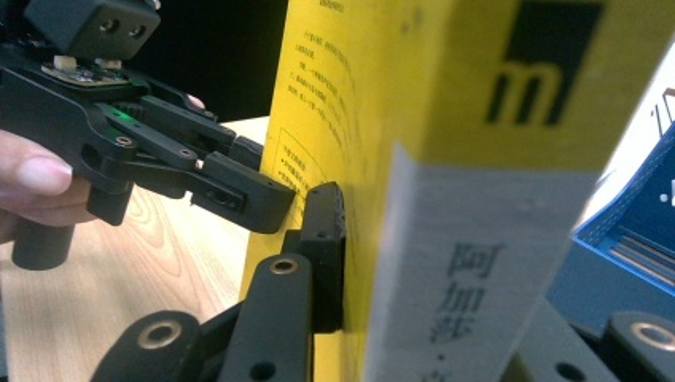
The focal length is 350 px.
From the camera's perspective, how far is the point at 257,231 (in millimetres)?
154

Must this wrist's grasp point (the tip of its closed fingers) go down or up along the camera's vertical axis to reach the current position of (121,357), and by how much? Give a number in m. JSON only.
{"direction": "down", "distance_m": 0.017}

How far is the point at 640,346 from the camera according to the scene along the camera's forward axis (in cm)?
5.5

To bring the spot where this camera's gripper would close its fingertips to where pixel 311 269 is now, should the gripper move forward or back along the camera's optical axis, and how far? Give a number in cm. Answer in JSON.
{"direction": "back", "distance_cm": 3.8}

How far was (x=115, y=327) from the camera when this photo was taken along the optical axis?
0.757ft

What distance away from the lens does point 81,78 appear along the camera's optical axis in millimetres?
152

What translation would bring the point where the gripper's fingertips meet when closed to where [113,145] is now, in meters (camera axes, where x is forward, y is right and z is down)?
(0.022, -0.096, -0.026)

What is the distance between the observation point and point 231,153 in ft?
0.634

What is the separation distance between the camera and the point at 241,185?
0.489ft

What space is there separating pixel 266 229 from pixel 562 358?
12.1 centimetres

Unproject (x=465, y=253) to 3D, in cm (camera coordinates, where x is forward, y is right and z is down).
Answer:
(3.8, 1.4, 0.7)

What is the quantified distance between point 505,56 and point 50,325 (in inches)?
11.68

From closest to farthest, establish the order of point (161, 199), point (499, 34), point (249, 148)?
point (499, 34), point (249, 148), point (161, 199)

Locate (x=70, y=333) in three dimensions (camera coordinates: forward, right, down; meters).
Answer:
(0.222, -0.172, 0.092)

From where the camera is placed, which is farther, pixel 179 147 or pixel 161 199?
pixel 161 199

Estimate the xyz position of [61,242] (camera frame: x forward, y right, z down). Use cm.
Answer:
(20.2, -16.2, 3.0)

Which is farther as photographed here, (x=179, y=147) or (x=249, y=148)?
(x=249, y=148)

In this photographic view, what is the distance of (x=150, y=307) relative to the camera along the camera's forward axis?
247 millimetres

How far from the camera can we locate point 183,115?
0.188 metres

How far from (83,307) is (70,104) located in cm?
16.9

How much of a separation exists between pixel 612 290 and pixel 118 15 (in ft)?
1.022

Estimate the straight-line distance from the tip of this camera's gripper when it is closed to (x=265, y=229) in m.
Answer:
0.059

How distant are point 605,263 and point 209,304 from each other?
26.6cm

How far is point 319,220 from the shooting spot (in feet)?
0.288

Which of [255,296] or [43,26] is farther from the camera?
[43,26]

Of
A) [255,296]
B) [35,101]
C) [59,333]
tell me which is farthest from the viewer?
[59,333]
